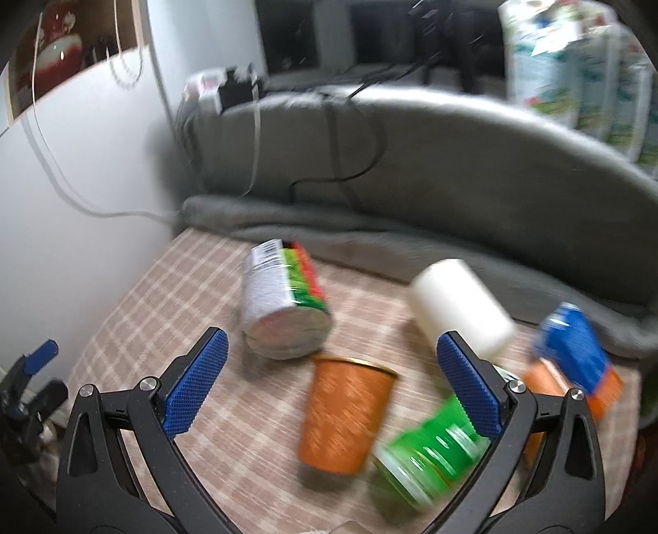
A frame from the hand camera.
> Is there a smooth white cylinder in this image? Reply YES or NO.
YES
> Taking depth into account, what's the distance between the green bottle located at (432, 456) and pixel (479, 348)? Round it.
3 in
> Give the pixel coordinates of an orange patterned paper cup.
(345, 415)
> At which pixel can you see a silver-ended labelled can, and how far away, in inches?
(284, 304), 8 in
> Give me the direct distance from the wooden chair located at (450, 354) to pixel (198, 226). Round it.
Wooden chair not visible
